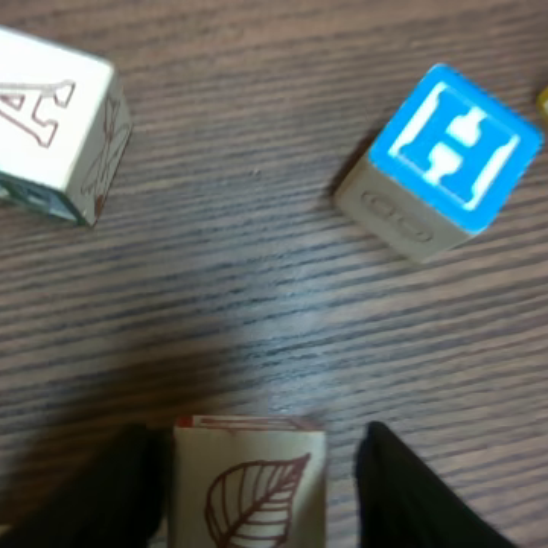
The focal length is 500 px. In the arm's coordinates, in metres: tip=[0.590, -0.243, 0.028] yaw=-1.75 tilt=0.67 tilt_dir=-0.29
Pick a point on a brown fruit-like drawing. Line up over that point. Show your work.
Brown fruit-like drawing: pixel (248, 512)
Spot straight below the gripper: (240, 450)
Gap right in the image ≈ 0.001 m
Gap up in the image ≈ -0.011 m
Image right, in the arm's axes = (cos(yaw), sin(yaw)) = (cos(-1.75), sin(-1.75)) = (-0.178, -0.984)
Image up, in the arm's axes = (-sin(yaw), cos(yaw)) = (0.984, -0.178)
Move = gap right × image right + gap up × image up = 0.001 × (-0.178, -0.984) + (-0.011) × (0.984, -0.178) = (-0.011, 0.001) m
Target = tip + move = (0.590, -0.243) + (-0.011, 0.001) = (0.579, -0.242) m
Distance to move = √((-0.011)² + 0.001²) = 0.011 m
Lined up before moving (within 0.02 m)? 0.011 < 0.02, so yes
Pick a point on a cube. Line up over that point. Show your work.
Cube: pixel (431, 181)
Spot straight below the gripper: (240, 450)
Gap right in the image ≈ 0.040 m
Gap up in the image ≈ 0.055 m
Image right, in the arm's axes = (cos(yaw), sin(yaw)) = (cos(-1.75), sin(-1.75)) = (-0.178, -0.984)
Image up, in the arm's axes = (-sin(yaw), cos(yaw)) = (0.984, -0.178)
Move = gap right × image right + gap up × image up = 0.040 × (-0.178, -0.984) + 0.055 × (0.984, -0.178) = (0.047, -0.049) m
Target = tip + move = (0.590, -0.243) + (0.047, -0.049) = (0.637, -0.292) m
Distance to move = √(0.047² + (-0.049)²) = 0.068 m
Lined up before moving (within 0.02 m)? 0.068 ≥ 0.02, so no
